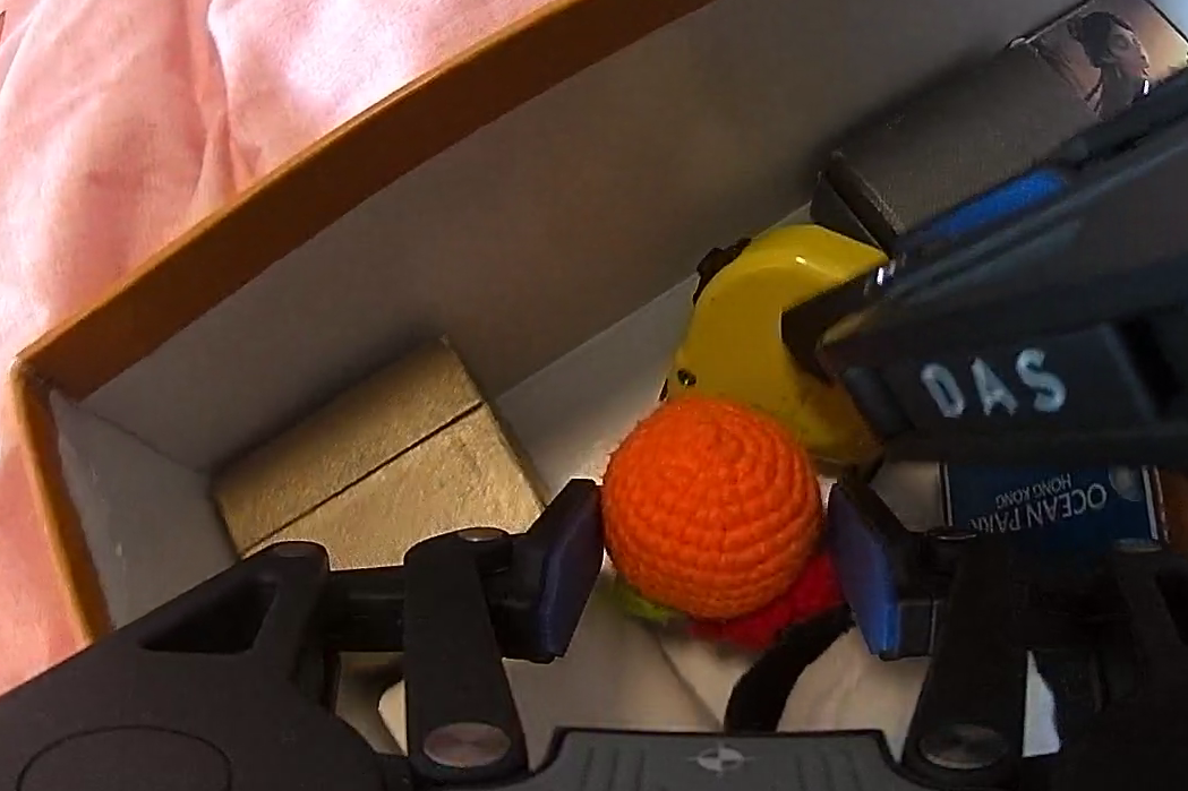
Input: To slide the orange crocheted ball at pixel column 711, row 504 horizontally in the image until it touches the blue Ocean Park card at pixel column 1051, row 509, which way does the orange crocheted ball at pixel column 711, row 504 move, left or right?
Output: right
Input: If a gripper meant to grasp the rightmost of the orange crocheted ball at pixel column 711, row 504 or the blue Ocean Park card at pixel column 1051, row 509 in the image slipped onto the other one, which did it end up grasping?
Output: the orange crocheted ball
